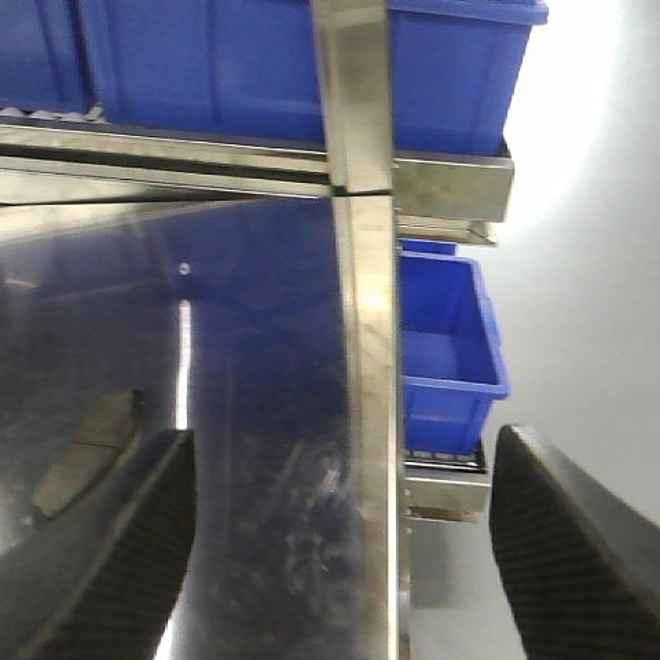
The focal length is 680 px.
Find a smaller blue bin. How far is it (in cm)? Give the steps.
Position in the image: (451, 358)
Endpoints: (451, 257), (458, 454)
Size in the image = sqrt((458 - 451)^2 + (454 - 257)^2) = 197 px
True size: about 39.2 cm
Distance = focal length * true size / size in the image = 680 * 39.2 / 197 = 135.3 cm
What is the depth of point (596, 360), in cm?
150.8
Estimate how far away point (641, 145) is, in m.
2.330
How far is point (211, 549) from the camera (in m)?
0.380
